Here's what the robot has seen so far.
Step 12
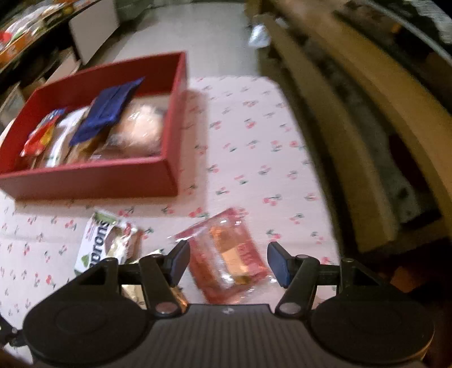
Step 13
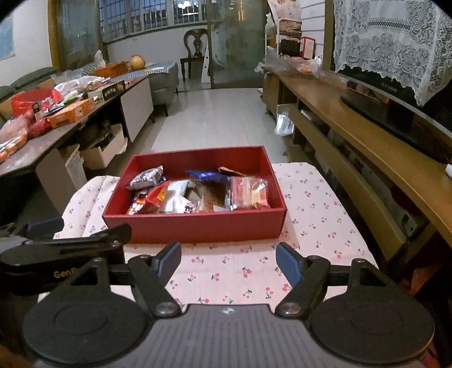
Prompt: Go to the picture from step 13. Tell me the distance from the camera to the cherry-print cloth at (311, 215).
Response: Roughly 37.9 cm.

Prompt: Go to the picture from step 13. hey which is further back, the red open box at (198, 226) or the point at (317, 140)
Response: The point at (317, 140).

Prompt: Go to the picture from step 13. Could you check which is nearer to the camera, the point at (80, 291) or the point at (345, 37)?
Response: The point at (80, 291).

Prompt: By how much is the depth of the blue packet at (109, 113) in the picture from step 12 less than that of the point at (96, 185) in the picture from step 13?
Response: 25.2 cm.

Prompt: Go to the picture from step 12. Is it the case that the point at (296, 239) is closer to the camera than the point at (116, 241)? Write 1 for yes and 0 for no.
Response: 0

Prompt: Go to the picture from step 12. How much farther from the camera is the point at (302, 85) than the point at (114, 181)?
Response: Roughly 15.7 cm.

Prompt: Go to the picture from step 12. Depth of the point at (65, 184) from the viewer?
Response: Roughly 17.3 cm.

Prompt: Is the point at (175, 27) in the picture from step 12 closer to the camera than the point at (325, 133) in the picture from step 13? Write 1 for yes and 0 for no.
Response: 0

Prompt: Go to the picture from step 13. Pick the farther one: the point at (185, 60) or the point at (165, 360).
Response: The point at (185, 60).

